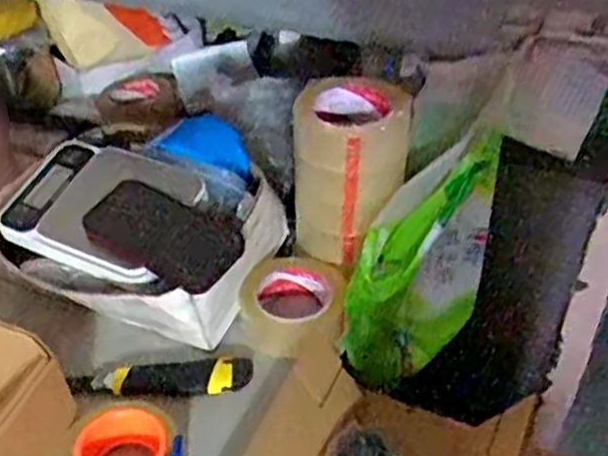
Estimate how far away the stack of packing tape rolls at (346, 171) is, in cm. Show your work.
Edge pixels: (347, 77), (347, 268)
Physical span ≈ 20.4 cm
Apparent span = 268 - 77 = 191 px
Focal length ≈ 760 px
Distance = focal length * physical span / apparent span = 760 * 20.4 / 191 = 81.2 cm
